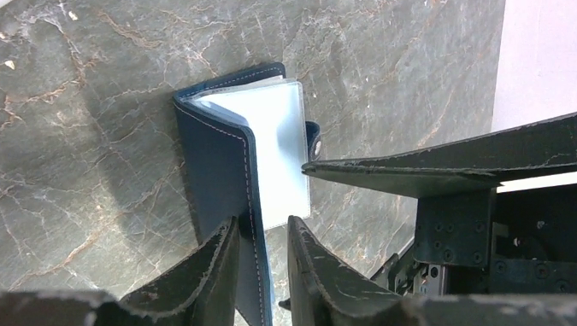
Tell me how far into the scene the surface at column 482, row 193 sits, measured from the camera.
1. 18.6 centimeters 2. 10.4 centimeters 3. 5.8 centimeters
1.
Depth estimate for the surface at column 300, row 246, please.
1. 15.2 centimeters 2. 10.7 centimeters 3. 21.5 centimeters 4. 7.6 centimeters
2.
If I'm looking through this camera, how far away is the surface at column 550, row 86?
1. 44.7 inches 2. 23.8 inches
2.
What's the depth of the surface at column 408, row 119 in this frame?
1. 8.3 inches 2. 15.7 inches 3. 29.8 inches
2.
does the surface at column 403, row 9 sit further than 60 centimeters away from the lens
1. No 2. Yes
1.
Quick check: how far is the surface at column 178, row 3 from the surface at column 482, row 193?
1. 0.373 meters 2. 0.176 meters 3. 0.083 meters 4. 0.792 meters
2.
